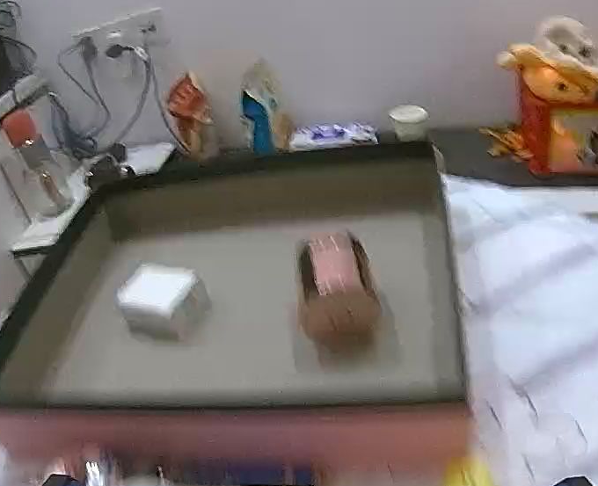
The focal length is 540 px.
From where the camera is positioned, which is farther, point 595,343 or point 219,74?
point 219,74

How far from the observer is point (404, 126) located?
1.110 meters

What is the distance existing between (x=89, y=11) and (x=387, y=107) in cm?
76.3

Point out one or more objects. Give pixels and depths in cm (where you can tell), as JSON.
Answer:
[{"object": "white charger", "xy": [163, 301], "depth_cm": 34.7}, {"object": "rose-gold tin", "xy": [339, 293], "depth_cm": 29.2}, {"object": "dark-rimmed tray", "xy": [444, 288]}]

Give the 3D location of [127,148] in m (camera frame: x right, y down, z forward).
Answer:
(-0.453, -0.263, 1.391)

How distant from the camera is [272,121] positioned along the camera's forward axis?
3.794 ft

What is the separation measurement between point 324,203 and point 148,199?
15.0 cm

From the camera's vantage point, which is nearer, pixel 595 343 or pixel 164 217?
pixel 595 343

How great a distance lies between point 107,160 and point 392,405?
1.202m

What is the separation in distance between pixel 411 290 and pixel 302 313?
0.082m

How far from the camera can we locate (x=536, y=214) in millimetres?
383

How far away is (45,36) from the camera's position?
123.9cm

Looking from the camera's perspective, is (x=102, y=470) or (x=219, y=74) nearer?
(x=102, y=470)

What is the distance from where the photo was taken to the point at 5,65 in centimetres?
118.2

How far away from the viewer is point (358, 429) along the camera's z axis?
0.751 feet

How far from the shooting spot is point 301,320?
0.998 feet

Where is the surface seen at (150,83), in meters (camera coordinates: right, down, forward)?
(-0.363, -0.402, 1.274)

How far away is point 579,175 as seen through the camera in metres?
0.978
